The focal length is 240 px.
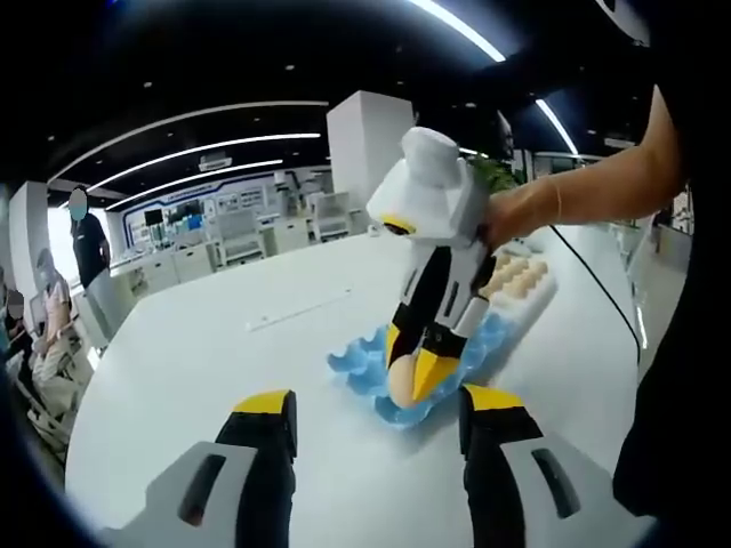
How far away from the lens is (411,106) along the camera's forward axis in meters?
3.140

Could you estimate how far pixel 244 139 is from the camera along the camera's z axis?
3681 mm

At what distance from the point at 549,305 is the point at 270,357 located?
0.522 meters

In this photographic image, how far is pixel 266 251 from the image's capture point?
2575 mm

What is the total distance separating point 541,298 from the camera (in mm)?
400

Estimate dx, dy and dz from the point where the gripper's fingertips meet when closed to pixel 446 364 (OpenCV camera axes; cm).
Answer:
(5.6, 1.4, 4.2)

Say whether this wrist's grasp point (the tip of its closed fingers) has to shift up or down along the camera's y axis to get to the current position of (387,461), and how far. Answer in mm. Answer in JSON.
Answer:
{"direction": "down", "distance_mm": 117}

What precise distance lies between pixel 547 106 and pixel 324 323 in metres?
4.679

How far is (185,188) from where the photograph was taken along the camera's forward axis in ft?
14.171

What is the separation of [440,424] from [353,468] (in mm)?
98

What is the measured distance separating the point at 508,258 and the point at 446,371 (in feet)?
1.582

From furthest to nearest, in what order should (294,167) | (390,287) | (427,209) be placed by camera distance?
(294,167) → (390,287) → (427,209)

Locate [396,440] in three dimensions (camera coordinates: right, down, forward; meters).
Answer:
(0.022, 0.158, 0.198)

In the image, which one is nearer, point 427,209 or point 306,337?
point 427,209

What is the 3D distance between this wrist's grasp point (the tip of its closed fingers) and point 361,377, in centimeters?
14.5

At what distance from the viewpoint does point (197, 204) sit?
164.36 inches

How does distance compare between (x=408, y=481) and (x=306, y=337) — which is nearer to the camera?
(x=408, y=481)

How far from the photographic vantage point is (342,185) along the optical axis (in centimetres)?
370.2

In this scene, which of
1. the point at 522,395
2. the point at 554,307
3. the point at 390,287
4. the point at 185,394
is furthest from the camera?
the point at 390,287

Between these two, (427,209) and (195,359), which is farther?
(195,359)

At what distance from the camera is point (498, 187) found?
2.305 feet

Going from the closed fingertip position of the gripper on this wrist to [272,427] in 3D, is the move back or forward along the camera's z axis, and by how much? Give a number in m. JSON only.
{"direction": "back", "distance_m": 0.056}

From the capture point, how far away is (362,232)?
3341 mm

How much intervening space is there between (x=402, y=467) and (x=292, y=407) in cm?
14.5

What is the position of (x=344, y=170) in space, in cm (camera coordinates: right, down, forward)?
(-47.1, -169.5, 354.1)

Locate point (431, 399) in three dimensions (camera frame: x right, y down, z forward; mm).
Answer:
(54, 114, 204)

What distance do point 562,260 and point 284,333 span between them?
83.3 cm
